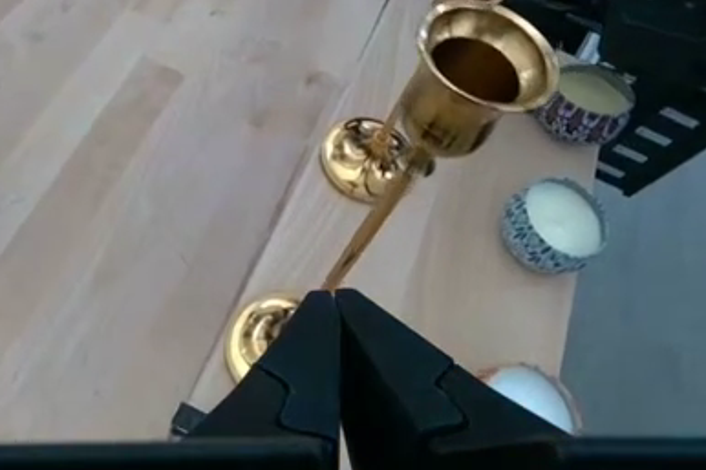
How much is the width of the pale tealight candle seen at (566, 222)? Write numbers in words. Six centimetres
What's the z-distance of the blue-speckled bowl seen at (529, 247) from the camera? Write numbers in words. Thirty-seven centimetres
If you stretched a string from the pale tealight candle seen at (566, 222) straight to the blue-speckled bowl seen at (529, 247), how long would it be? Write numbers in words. Four centimetres
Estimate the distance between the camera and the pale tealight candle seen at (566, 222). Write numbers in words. Thirty-nine centimetres
